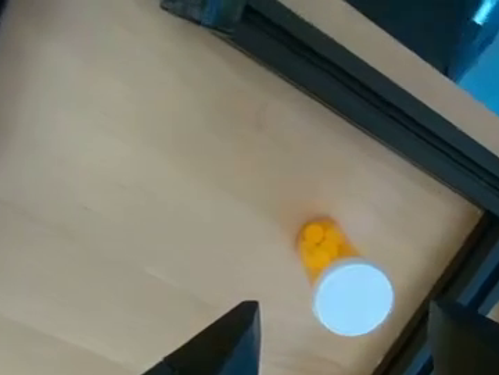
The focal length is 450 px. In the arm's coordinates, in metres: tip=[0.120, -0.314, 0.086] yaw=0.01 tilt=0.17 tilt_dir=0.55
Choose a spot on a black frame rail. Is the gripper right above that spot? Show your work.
Black frame rail: pixel (412, 127)
Where the gripper would land: (316, 277)
Error right in the picture ~ 0.045 m
Error up in the picture ~ 0.046 m
Picture right, in the arm's axes = (cos(yaw), sin(yaw)) = (cos(0.01), sin(0.01)) = (1.000, 0.010)
Picture up, in the arm's axes = (-sin(yaw), cos(yaw)) = (-0.010, 1.000)
Move = error right * picture right + error up * picture up = 0.045 * (1.000, 0.010) + 0.046 * (-0.010, 1.000) = (0.045, 0.046) m
Goal = tip + move = (0.120, -0.314) + (0.045, 0.046) = (0.165, -0.268) m
Distance to move = sqrt(0.045**2 + 0.046**2) = 0.064 m
Lined up (within 0.02 m)? 0.064 >= 0.02, so no
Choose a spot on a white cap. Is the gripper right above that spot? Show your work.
White cap: pixel (343, 284)
Where the gripper would land: (316, 277)
Error right in the picture ~ 0.008 m
Error up in the picture ~ -0.002 m
Picture right, in the arm's axes = (cos(yaw), sin(yaw)) = (cos(0.01), sin(0.01)) = (1.000, 0.010)
Picture up, in the arm's axes = (-sin(yaw), cos(yaw)) = (-0.010, 1.000)
Move = error right * picture right + error up * picture up = 0.008 * (1.000, 0.010) + (-0.002) * (-0.010, 1.000) = (0.008, -0.002) m
Goal = tip + move = (0.120, -0.314) + (0.008, -0.002) = (0.128, -0.316) m
Distance to move = sqrt(0.008**2 + (-0.002)**2) = 0.008 m
Lined up (within 0.02 m)? 0.008 < 0.02, so yes
